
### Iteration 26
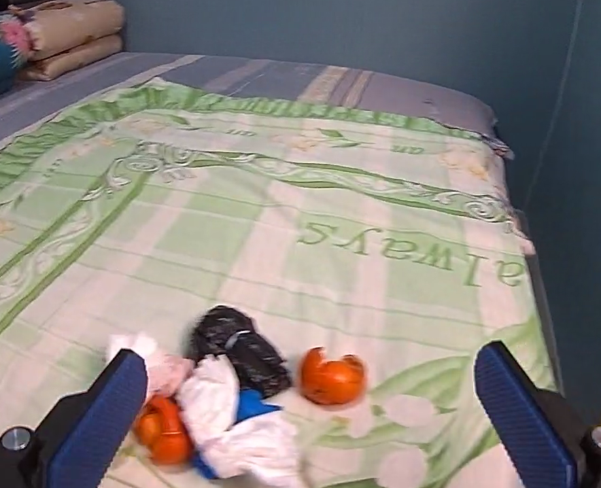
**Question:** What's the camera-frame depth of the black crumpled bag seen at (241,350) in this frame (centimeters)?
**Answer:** Close to 38.5 cm.

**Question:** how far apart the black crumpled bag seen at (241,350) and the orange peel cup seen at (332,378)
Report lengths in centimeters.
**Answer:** Somewhere around 9.1 cm.

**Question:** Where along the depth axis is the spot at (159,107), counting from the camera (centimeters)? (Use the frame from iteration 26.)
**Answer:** About 102.8 cm from the camera.


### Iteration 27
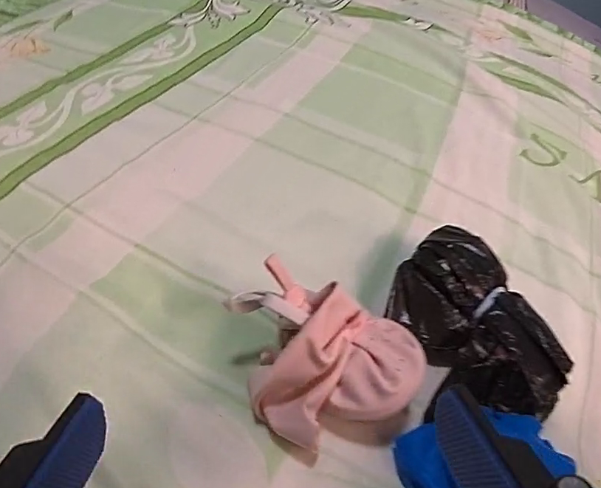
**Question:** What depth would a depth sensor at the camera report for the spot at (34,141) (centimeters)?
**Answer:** 28.2 cm.

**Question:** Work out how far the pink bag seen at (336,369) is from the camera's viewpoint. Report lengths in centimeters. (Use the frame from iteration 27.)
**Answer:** Maybe 16.8 cm.

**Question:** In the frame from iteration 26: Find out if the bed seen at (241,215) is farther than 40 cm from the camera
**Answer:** Yep

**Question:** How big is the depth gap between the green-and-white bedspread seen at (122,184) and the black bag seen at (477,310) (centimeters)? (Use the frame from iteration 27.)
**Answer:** Around 6.0 cm, I think.

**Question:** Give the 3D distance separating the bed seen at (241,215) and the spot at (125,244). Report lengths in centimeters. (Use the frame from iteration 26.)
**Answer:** Best guess: 18.0 cm.

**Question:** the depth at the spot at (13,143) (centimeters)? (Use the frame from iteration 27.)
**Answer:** It's about 27.6 cm away.

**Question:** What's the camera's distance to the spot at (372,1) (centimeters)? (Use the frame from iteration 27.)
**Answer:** Roughly 58.8 cm.

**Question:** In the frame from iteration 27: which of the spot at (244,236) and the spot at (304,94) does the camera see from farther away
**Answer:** Farther: the spot at (304,94)

